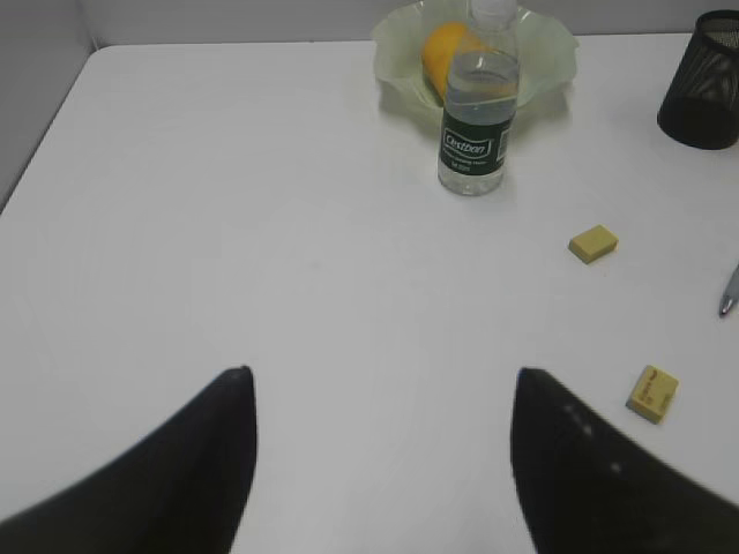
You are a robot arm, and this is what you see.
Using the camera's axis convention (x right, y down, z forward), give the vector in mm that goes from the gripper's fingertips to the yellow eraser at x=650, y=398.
(177, 59, 244)
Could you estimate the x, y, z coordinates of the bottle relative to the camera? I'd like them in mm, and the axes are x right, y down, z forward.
(85, -139, 429)
